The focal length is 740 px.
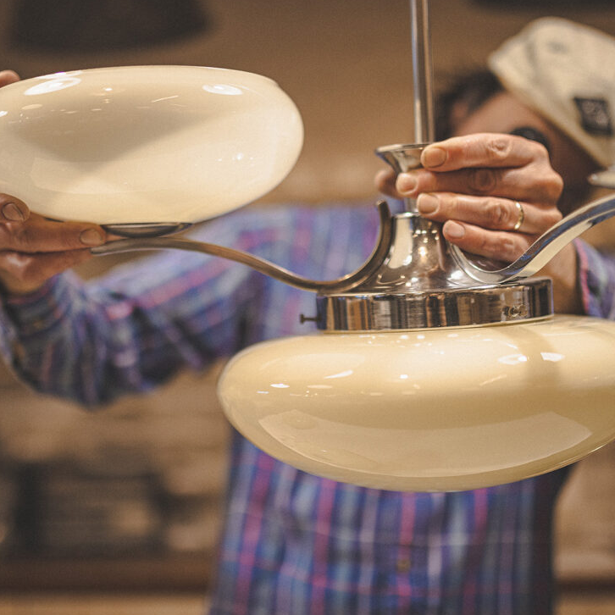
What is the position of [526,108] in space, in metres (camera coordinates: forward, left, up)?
(0.69, -0.20, 0.19)

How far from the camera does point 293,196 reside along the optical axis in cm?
223

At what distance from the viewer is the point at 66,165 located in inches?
10.5

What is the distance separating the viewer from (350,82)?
221cm

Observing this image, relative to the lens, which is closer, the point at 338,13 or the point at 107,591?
the point at 107,591

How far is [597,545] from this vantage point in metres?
2.02

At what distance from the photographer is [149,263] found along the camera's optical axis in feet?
3.71

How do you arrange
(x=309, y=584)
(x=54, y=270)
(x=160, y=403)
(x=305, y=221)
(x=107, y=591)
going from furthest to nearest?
1. (x=160, y=403)
2. (x=107, y=591)
3. (x=305, y=221)
4. (x=309, y=584)
5. (x=54, y=270)

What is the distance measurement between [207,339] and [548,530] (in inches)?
20.8

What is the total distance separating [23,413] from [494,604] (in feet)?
5.67

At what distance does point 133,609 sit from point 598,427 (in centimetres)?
181

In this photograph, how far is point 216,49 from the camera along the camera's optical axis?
2247 mm

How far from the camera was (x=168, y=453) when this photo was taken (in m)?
2.22

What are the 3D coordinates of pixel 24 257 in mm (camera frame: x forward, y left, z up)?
(399, 154, 27)

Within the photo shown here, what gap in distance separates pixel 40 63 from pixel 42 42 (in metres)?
0.06

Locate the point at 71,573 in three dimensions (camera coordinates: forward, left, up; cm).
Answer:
(190, 61, -69)

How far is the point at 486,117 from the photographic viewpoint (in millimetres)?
871

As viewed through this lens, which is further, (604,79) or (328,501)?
(328,501)

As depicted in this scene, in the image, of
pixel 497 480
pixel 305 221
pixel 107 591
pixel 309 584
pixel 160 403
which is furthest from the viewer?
pixel 160 403

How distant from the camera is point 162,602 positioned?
73.3 inches

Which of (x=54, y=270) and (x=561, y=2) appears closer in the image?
(x=54, y=270)

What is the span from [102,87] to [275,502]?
0.82 metres

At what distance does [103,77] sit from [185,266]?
804 millimetres
